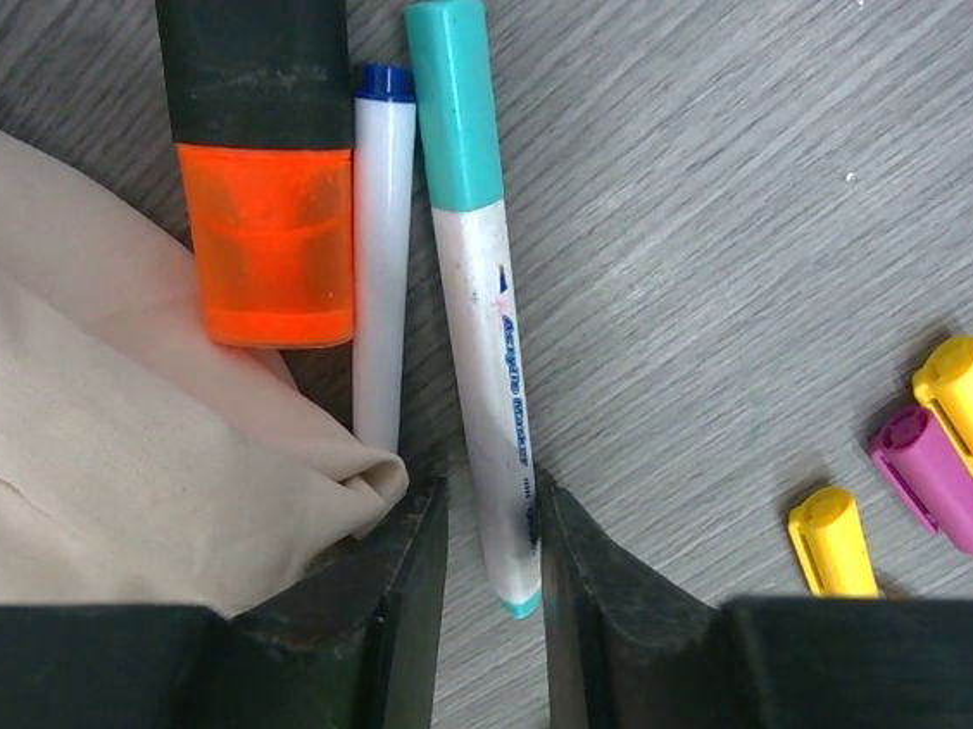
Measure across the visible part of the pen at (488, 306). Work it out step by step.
Real size: about 1.2 cm
Endpoints: (445, 312), (514, 304)
Size in pixels = sqrt((514 - 445)^2 + (312 - 304)^2) = 69 px
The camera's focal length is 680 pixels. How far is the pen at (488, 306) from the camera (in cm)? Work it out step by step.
Distance = focal length * real size / size in pixels = 680 * 1.2 / 69 = 11.8 cm
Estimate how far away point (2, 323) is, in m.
0.081
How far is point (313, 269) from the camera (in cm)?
11.0
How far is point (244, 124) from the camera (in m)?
0.098
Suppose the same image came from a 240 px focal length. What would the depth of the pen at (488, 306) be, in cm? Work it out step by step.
Distance = focal length * real size / size in pixels = 240 * 1.2 / 69 = 4.2 cm
